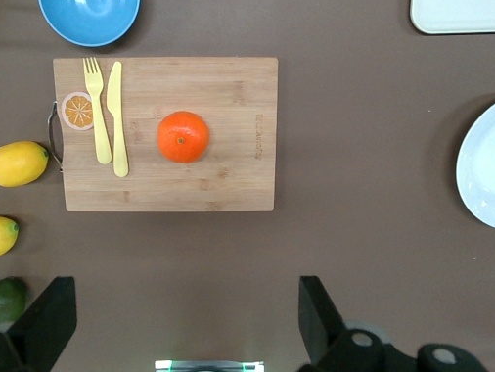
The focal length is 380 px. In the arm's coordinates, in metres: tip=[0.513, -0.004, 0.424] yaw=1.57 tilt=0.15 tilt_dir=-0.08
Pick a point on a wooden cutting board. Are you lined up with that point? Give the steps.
Wooden cutting board: at (230, 92)
Where the gripper would land: (208, 117)
Offset right in the image ≈ 0.033 m
Offset up in the image ≈ 0.037 m
Image right, in the arm's axes = (cos(yaw), sin(yaw)) = (cos(1.57), sin(1.57)) = (0.001, 1.000)
Image up, in the arm's axes = (-sin(yaw), cos(yaw)) = (-1.000, 0.001)
Move = offset right · image right + offset up · image up = 0.033 · (0.001, 1.000) + 0.037 · (-1.000, 0.001) = (-0.037, 0.033) m
New position = tip + move = (0.513, -0.004) + (-0.037, 0.033) = (0.476, 0.029) m
Length of the move = √((-0.037)² + 0.033²) = 0.050 m
Lined up (within 0.02 m)? 0.050 ≥ 0.02, so no
